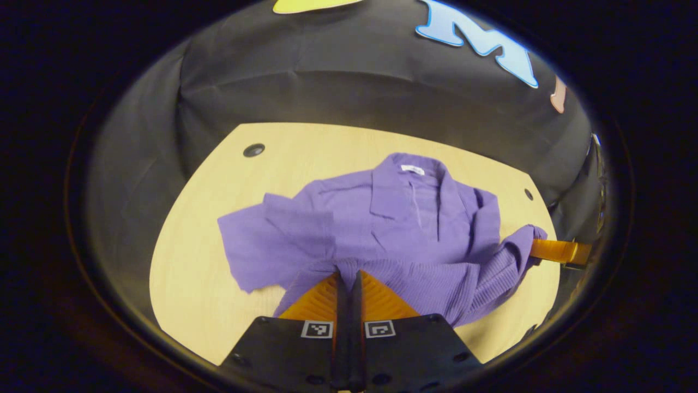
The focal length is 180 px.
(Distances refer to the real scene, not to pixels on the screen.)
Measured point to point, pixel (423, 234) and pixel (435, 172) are 17.9 cm apart.
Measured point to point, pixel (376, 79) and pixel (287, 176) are 36.2 cm apart.
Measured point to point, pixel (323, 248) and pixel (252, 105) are 57.7 cm apart.
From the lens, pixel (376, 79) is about 34.6 cm away.
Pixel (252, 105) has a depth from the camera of 44.7 cm.
